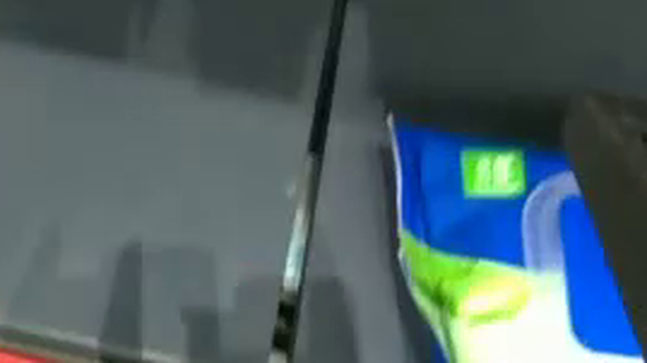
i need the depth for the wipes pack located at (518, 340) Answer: 28 centimetres.
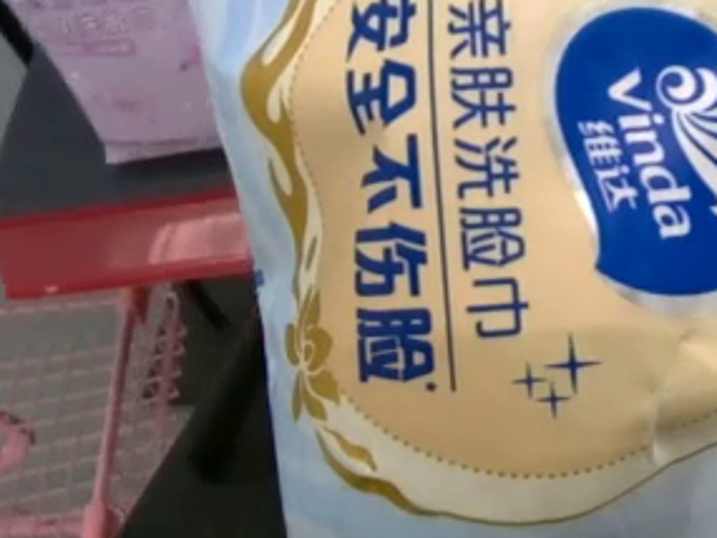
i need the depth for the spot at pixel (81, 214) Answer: 40 centimetres.
